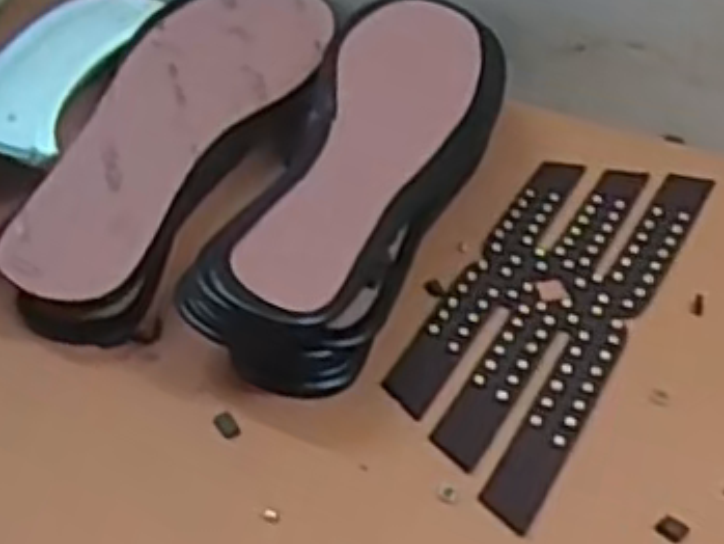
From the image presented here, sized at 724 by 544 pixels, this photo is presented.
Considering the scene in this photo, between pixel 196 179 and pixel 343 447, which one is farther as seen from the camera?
pixel 196 179

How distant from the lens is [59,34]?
0.557 metres

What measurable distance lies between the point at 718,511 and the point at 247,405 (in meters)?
0.162

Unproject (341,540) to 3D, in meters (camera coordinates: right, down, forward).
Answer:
(-0.007, 0.086, 0.392)

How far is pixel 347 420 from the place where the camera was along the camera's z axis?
0.431 meters

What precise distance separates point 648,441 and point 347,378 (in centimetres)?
10.7

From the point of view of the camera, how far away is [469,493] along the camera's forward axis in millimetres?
414

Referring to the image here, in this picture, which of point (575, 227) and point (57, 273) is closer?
point (57, 273)

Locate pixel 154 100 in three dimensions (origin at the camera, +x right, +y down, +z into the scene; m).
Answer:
(-0.089, -0.073, 0.508)

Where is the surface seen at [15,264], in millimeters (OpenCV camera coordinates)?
(-125, -2, 424)

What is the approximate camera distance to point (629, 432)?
43.9 cm

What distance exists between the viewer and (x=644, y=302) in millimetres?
490

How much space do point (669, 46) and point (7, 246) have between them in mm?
311

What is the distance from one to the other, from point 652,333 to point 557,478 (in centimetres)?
8.6

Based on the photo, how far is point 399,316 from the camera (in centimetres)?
46.5

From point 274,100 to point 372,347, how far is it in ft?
0.430

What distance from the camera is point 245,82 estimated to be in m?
0.532

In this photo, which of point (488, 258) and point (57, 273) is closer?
point (57, 273)

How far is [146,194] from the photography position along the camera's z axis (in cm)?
46.8

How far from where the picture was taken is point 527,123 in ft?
1.881

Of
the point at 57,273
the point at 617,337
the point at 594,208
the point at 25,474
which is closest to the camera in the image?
the point at 25,474

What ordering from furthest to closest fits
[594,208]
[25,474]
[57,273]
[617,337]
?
1. [594,208]
2. [617,337]
3. [57,273]
4. [25,474]

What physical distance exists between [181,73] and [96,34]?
66 millimetres
